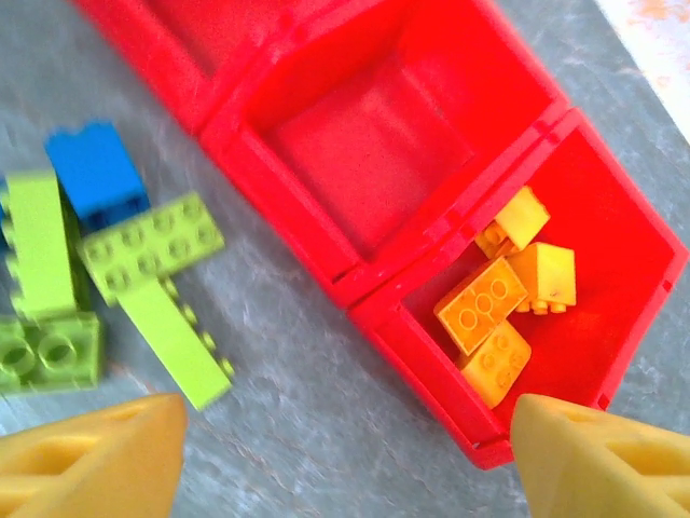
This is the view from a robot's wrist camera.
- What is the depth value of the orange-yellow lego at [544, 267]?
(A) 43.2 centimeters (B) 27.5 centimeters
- B
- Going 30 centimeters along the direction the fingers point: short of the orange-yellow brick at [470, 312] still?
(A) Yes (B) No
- B
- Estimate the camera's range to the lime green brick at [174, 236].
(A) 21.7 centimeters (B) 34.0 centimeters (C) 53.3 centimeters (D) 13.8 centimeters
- A
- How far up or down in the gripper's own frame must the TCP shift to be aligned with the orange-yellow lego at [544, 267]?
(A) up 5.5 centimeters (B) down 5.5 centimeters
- B
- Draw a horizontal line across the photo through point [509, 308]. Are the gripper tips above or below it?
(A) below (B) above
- A
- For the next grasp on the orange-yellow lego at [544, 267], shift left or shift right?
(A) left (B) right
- B
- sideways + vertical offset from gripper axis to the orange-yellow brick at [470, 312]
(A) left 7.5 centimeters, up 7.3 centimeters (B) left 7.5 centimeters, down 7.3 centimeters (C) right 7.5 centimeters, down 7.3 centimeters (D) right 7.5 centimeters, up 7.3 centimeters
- C
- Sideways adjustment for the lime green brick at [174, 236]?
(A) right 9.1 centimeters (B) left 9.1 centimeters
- B
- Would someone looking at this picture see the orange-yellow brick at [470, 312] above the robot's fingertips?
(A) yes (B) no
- A
